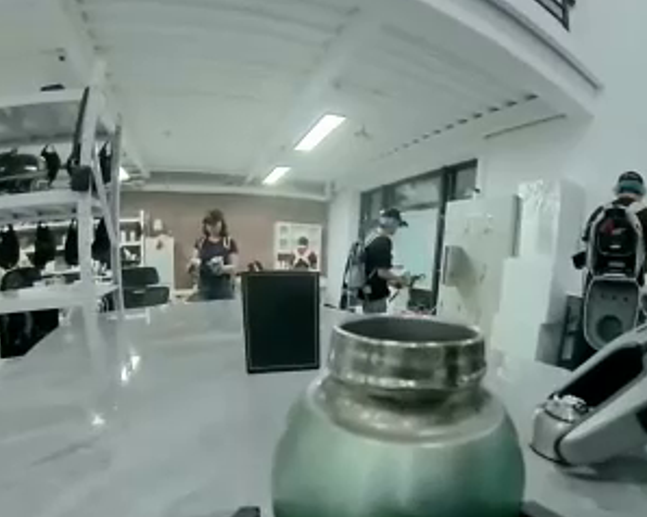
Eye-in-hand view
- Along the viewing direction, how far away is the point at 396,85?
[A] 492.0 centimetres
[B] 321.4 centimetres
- [B] 321.4 centimetres
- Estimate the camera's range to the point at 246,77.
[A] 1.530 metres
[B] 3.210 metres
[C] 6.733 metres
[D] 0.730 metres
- [B] 3.210 metres
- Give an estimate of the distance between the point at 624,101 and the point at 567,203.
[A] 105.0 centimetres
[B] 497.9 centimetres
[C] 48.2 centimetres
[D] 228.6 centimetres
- [A] 105.0 centimetres
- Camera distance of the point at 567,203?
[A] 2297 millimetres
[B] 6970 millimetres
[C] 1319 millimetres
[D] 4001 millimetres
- [A] 2297 millimetres
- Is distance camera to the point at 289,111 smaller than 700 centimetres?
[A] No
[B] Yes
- [B] Yes
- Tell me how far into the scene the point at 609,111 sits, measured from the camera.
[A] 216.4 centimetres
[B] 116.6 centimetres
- [A] 216.4 centimetres
